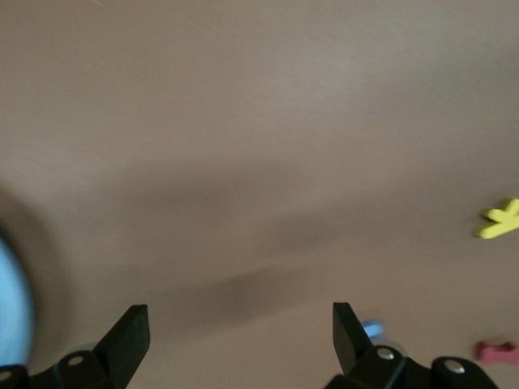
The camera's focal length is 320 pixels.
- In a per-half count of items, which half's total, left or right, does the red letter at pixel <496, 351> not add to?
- left
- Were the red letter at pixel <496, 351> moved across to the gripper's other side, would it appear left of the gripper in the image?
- yes
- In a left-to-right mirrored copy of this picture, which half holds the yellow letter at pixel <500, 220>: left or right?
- left
